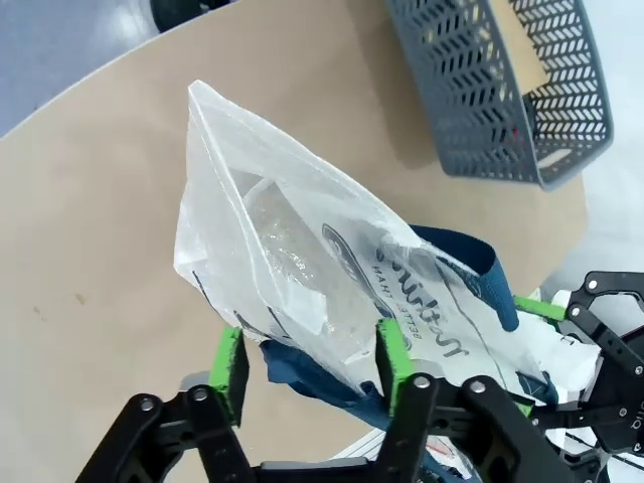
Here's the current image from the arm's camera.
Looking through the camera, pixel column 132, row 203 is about 33.0 centimetres away.
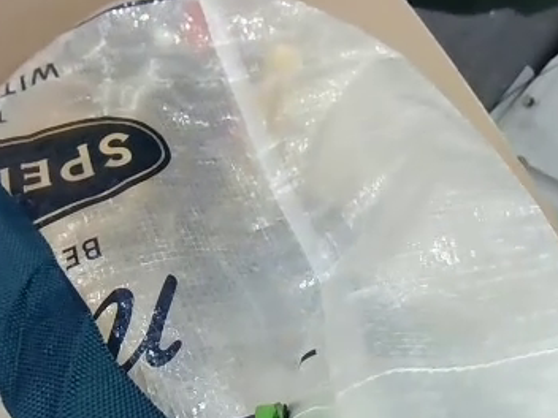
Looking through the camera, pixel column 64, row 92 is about 26.9 centimetres away.
